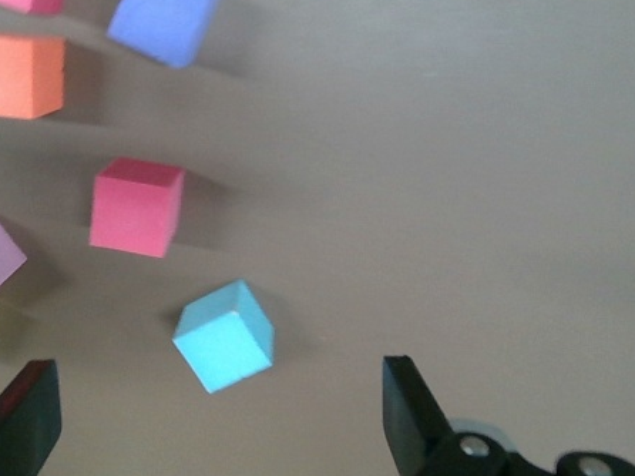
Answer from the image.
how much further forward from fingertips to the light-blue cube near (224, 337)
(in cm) 27.9 cm.
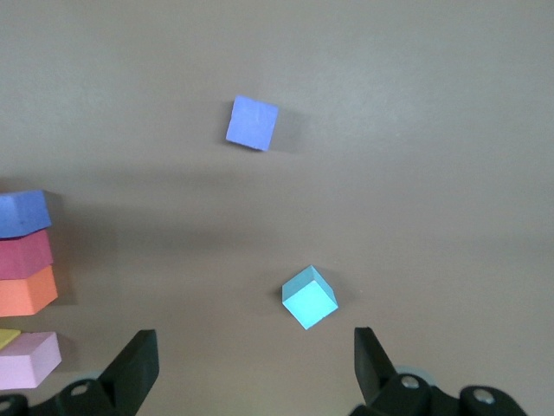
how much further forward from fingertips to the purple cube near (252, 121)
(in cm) 29.6 cm.
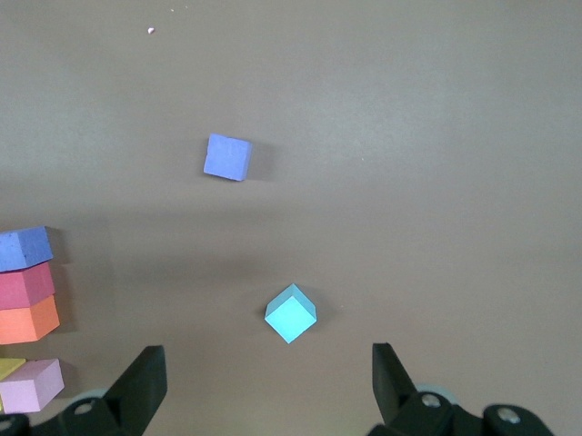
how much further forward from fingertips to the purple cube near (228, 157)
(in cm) 37.6 cm.
